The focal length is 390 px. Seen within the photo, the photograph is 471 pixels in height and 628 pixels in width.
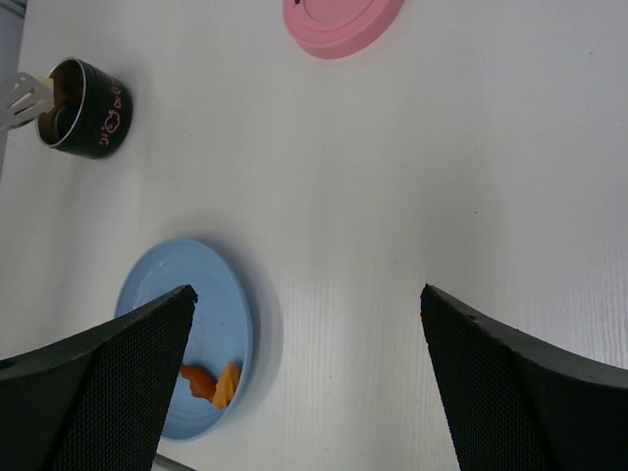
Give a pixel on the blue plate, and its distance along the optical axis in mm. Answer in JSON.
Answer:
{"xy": [211, 314], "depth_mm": 391}

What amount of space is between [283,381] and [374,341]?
9.6 cm

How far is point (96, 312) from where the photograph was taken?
1.635 ft

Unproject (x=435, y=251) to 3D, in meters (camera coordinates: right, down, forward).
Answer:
(0.092, 0.010, 0.293)

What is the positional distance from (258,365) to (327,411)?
0.079 metres

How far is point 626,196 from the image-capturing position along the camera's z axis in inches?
9.37

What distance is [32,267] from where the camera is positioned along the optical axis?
0.597m

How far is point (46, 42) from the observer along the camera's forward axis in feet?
2.206

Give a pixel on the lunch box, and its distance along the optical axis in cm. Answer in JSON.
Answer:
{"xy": [86, 108], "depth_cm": 45.9}

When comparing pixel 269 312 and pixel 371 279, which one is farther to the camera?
pixel 269 312

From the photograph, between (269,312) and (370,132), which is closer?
(370,132)

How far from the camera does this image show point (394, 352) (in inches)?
11.75

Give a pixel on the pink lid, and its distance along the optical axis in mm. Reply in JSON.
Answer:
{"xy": [341, 20], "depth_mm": 341}

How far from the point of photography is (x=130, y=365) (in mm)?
104

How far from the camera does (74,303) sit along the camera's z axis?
527 millimetres

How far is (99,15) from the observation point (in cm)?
59.3

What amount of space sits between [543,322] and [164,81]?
0.489 metres

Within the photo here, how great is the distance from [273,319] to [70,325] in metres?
0.345

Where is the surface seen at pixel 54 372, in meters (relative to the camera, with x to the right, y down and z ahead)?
(-0.052, 0.027, 0.076)

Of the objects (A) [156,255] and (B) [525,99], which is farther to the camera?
(A) [156,255]
